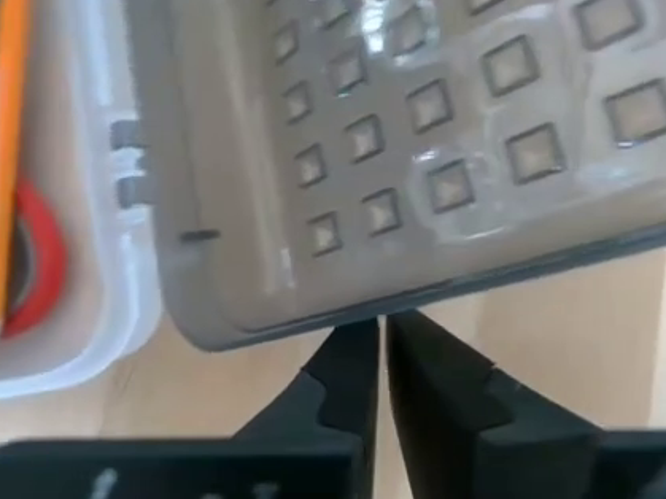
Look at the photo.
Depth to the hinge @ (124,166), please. About 11.3 cm.
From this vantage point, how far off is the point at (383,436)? Roughly 13.4 cm from the viewpoint.
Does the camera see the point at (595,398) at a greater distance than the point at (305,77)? yep
